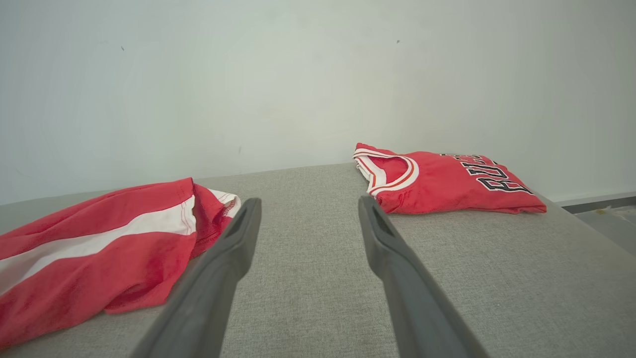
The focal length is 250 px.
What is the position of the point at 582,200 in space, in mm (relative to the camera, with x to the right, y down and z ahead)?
(842, 10, 739)

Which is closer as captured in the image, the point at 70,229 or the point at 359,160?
the point at 70,229

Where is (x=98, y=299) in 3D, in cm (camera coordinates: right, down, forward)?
(-18.7, 8.6, 19.7)

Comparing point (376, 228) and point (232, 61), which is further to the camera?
point (232, 61)

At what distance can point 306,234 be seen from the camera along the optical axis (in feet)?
0.911

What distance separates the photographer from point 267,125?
1.882 ft

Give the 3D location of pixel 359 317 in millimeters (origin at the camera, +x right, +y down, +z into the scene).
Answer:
(33, 97, 195)

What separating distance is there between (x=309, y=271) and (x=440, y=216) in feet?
0.571

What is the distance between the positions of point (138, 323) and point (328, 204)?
0.764ft

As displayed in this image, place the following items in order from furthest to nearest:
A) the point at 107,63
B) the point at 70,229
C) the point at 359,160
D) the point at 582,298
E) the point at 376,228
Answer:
the point at 107,63 > the point at 359,160 > the point at 70,229 > the point at 582,298 > the point at 376,228

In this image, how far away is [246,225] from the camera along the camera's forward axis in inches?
3.64

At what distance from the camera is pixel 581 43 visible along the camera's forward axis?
1.735ft

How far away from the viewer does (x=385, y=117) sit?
586 millimetres

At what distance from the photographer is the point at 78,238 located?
9.07 inches

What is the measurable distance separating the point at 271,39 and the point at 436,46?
355 millimetres

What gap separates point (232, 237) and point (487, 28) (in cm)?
69.4

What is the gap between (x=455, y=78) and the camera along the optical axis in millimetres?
555

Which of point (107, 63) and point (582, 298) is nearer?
point (582, 298)

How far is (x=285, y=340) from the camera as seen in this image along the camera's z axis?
18.4 cm

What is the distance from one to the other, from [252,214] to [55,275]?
0.233 metres

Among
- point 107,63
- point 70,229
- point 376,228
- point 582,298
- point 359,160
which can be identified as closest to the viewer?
point 376,228

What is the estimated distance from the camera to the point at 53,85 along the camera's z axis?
19.51 inches

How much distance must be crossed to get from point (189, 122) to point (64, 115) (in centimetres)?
28.3
